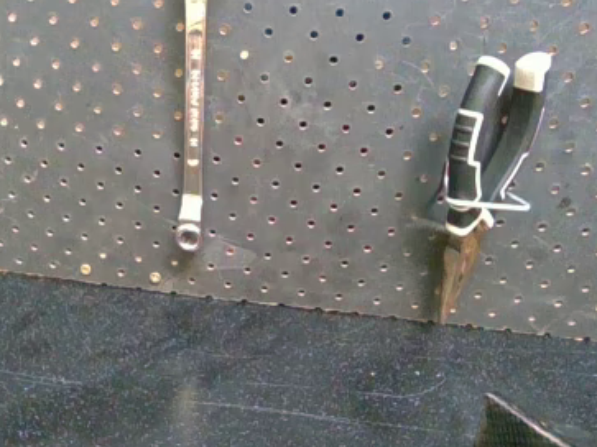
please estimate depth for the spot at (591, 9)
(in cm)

about 31.2 centimetres

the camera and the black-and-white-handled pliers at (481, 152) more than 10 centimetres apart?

yes

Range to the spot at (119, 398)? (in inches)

about 11.3 inches

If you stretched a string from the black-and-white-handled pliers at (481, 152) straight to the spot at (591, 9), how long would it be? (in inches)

about 3.6 inches

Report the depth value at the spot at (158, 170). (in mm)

about 341 millimetres

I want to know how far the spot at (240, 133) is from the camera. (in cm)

about 33.2 centimetres

